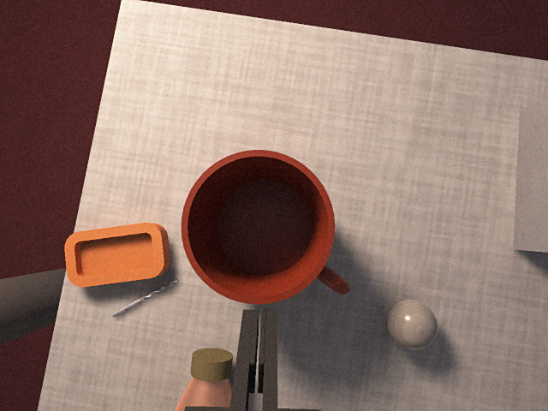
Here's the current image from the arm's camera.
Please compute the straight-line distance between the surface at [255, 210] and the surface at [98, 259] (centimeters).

13.5

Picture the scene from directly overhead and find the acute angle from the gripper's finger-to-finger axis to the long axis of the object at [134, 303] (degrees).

30

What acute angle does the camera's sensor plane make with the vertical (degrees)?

86

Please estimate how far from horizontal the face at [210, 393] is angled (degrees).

26

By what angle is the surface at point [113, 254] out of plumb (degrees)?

90

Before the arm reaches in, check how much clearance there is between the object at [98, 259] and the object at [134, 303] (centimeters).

0.9

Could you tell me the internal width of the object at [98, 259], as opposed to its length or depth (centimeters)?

2.8

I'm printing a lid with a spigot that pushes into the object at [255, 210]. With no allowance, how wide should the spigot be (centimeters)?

8.6

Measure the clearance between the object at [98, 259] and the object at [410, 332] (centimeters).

17.9

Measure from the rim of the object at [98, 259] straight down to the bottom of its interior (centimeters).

0.8

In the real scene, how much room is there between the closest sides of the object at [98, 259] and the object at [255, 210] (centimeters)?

3.8

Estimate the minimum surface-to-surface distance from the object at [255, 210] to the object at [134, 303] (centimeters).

4.1

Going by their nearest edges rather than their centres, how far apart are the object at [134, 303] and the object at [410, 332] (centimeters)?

16.9

